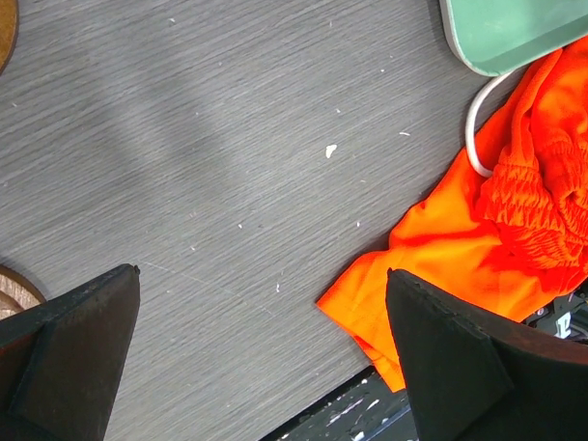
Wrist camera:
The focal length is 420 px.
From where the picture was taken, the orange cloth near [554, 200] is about 32.7 cm away.
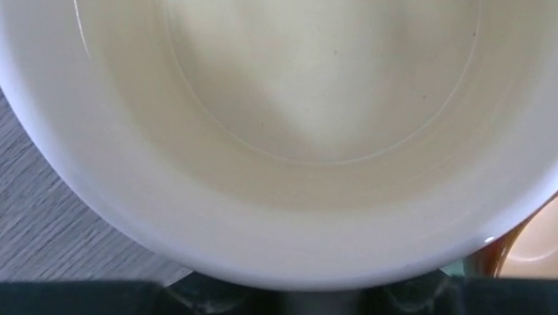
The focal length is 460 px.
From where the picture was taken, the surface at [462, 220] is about 7.2 cm away.
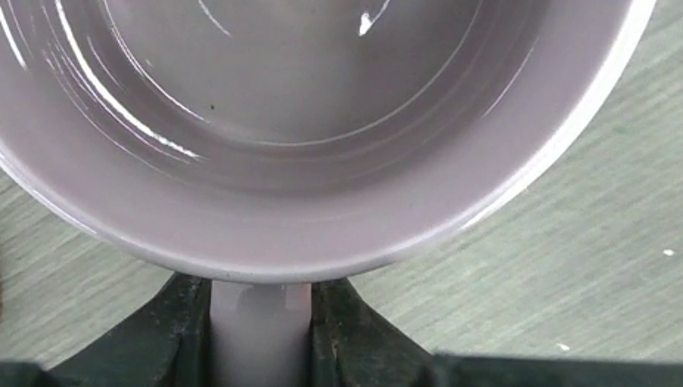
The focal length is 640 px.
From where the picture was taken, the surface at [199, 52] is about 16.1 cm away.
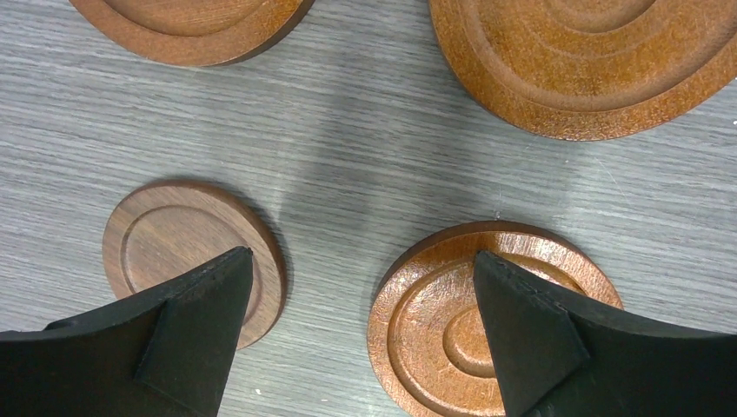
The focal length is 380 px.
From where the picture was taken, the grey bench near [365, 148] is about 15.1 cm away.
